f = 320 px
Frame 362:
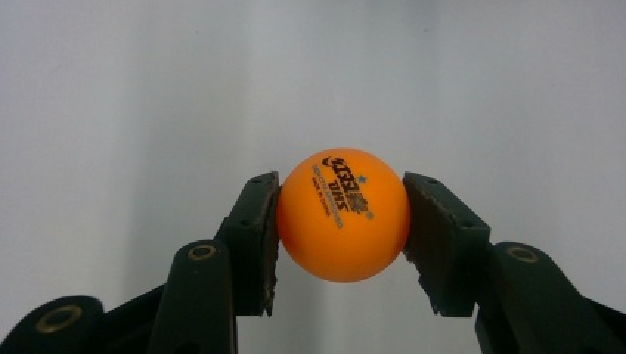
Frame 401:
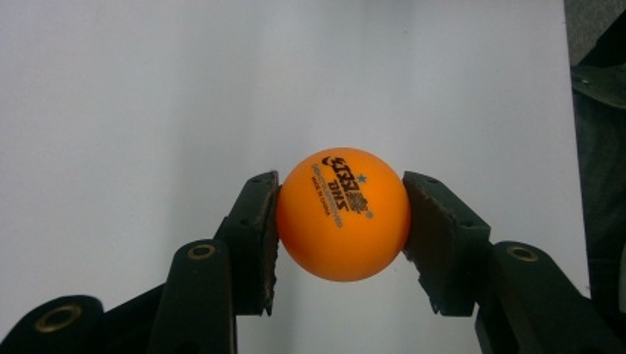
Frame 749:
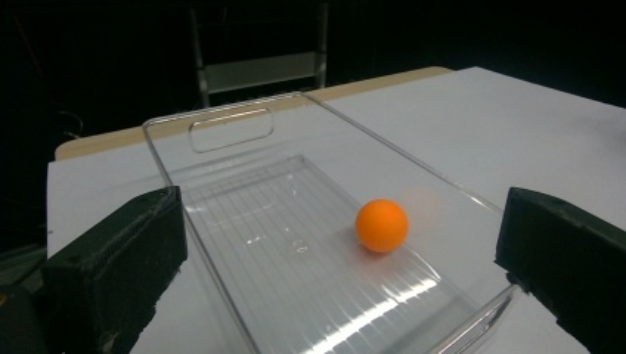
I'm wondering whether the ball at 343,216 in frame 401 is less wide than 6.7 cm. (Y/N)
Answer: Y.
